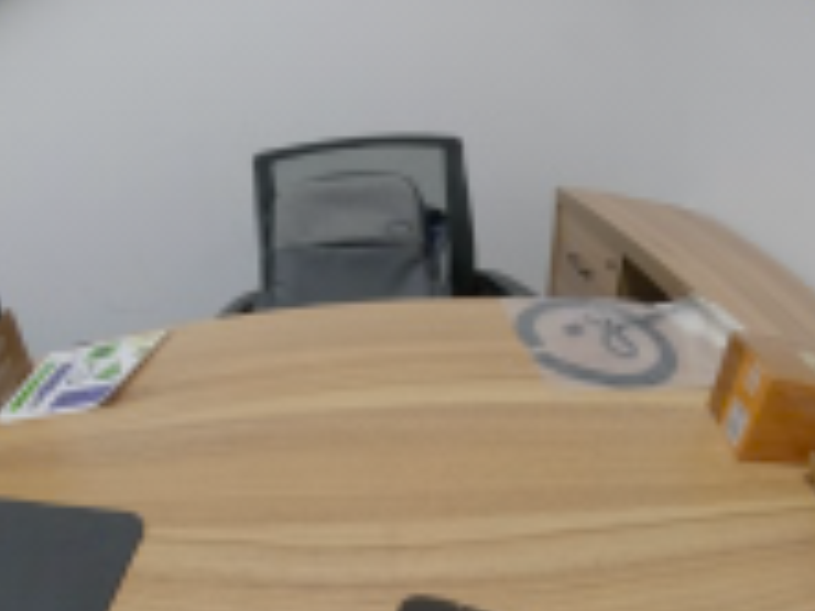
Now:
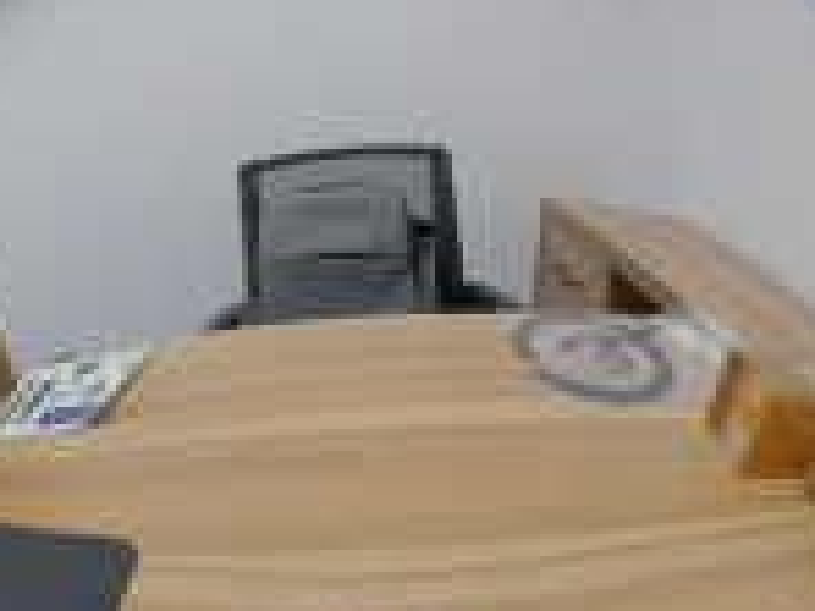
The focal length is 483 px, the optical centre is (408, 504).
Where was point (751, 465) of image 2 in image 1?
[751, 449]
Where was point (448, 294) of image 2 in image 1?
[461, 282]
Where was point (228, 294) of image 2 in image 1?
[243, 282]
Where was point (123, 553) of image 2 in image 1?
[131, 525]
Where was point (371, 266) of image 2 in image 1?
[385, 255]
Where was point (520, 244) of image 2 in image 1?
[535, 234]
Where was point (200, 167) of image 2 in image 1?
[216, 157]
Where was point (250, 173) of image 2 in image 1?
[266, 162]
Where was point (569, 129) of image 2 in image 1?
[584, 120]
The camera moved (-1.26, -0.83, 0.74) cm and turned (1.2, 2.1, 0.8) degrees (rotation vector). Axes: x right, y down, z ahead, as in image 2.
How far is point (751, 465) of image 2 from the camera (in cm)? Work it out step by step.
Same point in image 1: (751, 449)
Lens distortion: too large to triangulate
Depth by eye: about 29.2 cm
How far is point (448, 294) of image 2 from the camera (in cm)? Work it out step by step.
Same point in image 1: (461, 282)
Lens distortion: too large to triangulate
Depth by eye: about 88.9 cm
